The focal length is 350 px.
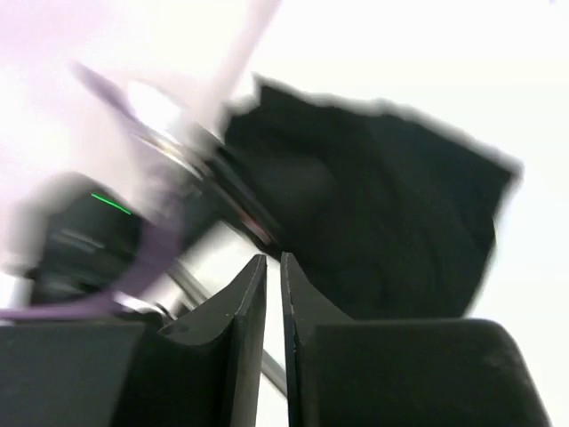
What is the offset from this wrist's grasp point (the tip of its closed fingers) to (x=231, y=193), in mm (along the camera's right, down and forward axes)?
(-42, -39, 158)

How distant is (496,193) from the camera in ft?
1.111

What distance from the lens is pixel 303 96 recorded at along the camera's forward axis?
62.2 cm

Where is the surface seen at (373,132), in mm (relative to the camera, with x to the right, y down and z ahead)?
(101, -97, 404)

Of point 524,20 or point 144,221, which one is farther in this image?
point 524,20

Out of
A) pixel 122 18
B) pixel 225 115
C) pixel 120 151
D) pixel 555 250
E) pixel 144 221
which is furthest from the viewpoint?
pixel 225 115

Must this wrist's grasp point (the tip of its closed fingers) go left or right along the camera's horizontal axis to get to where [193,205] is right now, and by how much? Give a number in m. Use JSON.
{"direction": "left", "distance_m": 0.076}

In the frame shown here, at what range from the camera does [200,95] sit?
29.63 inches

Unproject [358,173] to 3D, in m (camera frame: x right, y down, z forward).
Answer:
(0.089, -0.052, 0.433)

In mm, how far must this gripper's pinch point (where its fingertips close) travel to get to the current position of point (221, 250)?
492

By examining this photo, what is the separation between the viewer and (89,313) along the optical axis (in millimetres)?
291

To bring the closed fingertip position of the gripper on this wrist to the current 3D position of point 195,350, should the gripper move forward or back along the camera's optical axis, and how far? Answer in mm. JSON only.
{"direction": "back", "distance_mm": 101}

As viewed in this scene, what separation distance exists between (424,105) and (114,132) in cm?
54.6

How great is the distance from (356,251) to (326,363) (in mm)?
375

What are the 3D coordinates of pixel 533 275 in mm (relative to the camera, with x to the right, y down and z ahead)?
(238, 57, 334)

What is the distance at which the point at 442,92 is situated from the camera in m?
0.461

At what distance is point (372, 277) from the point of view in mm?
381

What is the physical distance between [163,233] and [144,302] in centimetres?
6.4

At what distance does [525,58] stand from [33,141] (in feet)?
2.386

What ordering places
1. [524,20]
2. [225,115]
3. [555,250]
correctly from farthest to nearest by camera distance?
[225,115], [524,20], [555,250]

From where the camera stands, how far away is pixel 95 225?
0.802 feet

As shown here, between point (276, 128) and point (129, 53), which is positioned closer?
point (276, 128)

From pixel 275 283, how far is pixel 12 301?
1.020ft

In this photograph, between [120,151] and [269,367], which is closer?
[269,367]

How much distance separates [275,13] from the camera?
2.664 ft

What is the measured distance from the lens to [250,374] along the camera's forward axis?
0.105 meters

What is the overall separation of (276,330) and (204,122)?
1.630 feet
